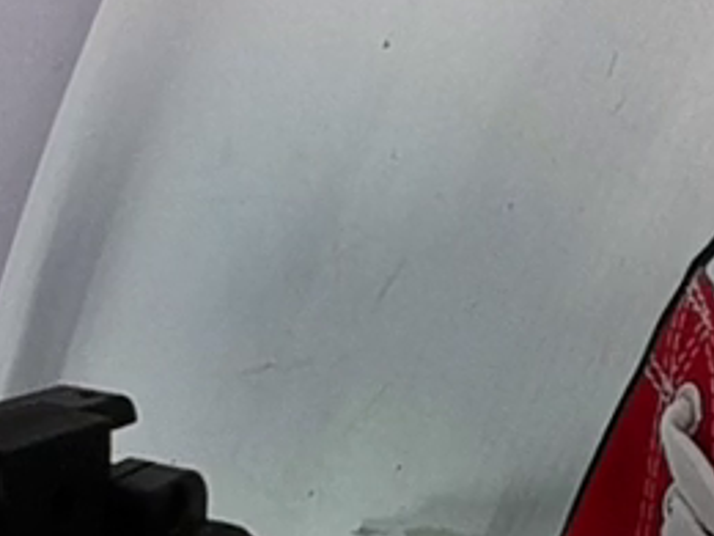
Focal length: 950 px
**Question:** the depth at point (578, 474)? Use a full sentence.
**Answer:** From the lens, point (578, 474) is about 21.2 cm away.

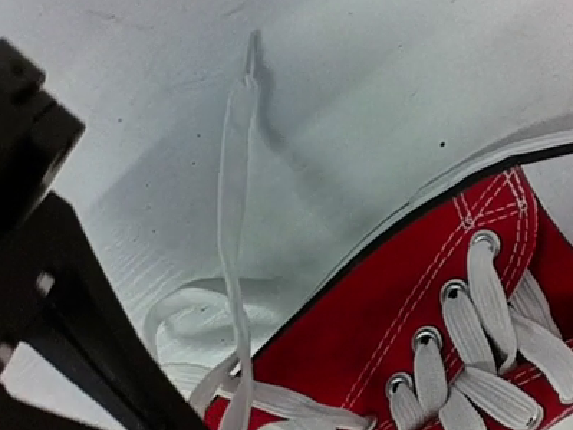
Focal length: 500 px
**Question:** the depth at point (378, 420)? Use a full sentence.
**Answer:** From the lens, point (378, 420) is about 13.4 cm away.

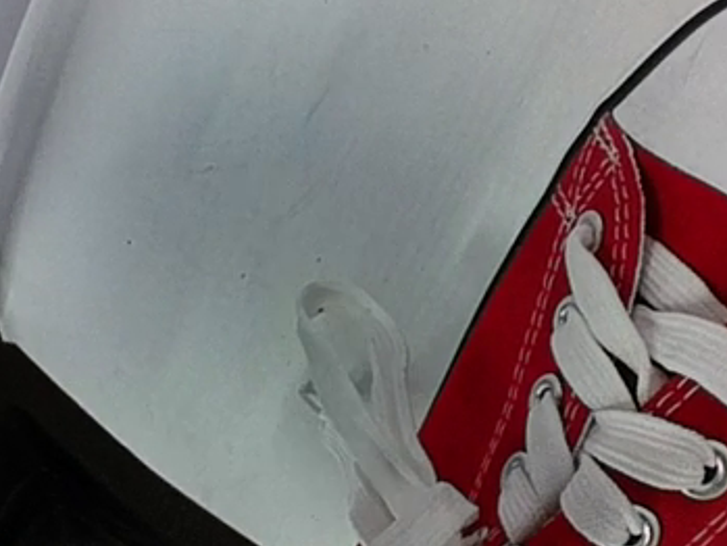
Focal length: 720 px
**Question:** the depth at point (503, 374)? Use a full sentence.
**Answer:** From the lens, point (503, 374) is about 15.2 cm away.

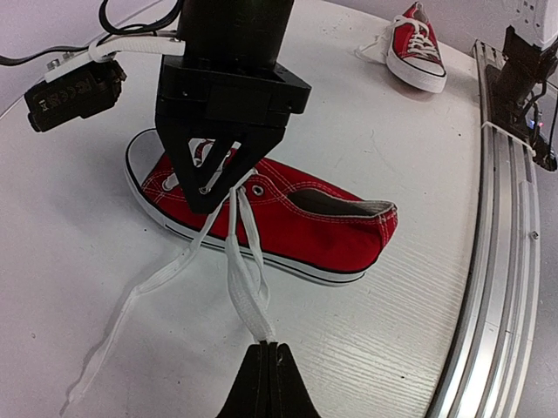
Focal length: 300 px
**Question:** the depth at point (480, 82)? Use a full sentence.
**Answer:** From the lens, point (480, 82) is about 41.3 cm away.

